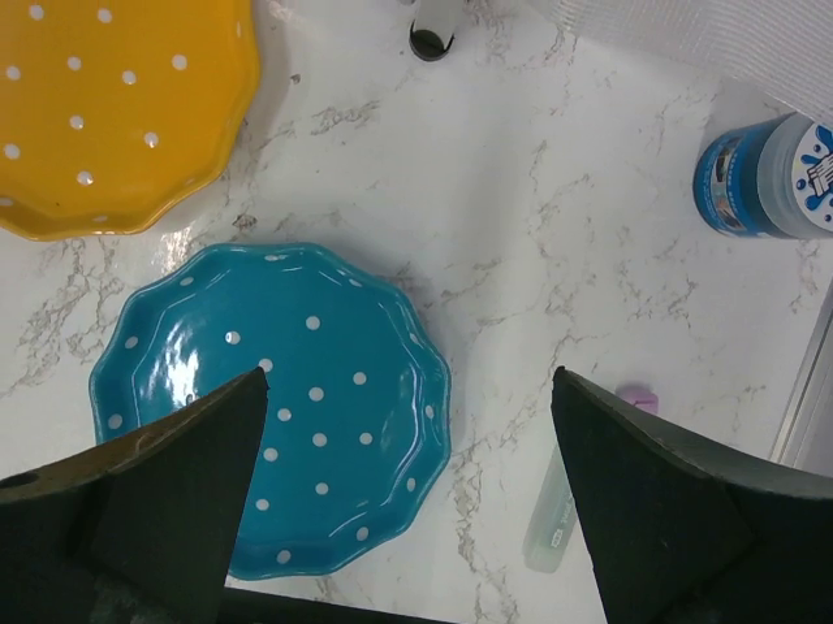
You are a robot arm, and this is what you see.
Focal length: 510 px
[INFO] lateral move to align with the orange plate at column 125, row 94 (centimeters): left 14.5
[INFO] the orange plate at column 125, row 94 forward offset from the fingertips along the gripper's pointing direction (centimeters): 17.4
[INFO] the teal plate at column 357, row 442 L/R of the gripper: left
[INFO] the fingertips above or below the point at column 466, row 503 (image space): above
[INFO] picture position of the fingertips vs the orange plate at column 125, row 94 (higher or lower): lower
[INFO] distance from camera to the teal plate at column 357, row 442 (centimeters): 29.9
